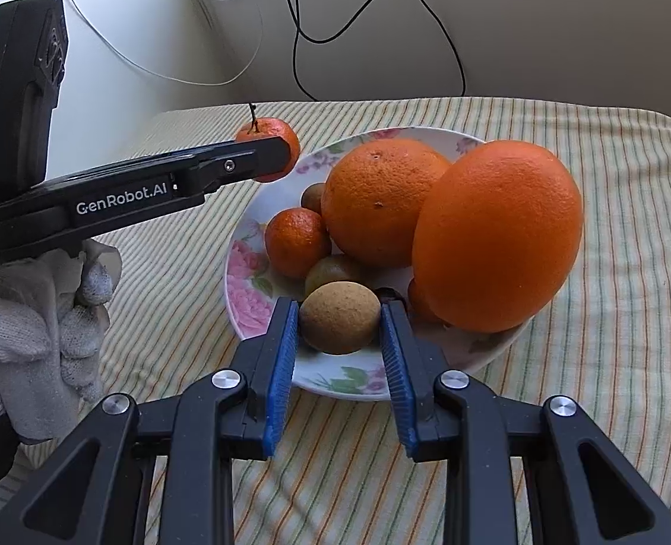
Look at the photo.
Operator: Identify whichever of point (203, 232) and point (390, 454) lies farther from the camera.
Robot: It's point (203, 232).
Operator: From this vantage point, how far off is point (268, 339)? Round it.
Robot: Estimated at 0.10 meters.
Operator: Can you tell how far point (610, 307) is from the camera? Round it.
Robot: It's about 0.15 meters away.
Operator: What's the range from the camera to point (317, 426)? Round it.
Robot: The camera is 0.16 meters from point (317, 426).
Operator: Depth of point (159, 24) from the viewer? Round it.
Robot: Estimated at 0.44 meters.
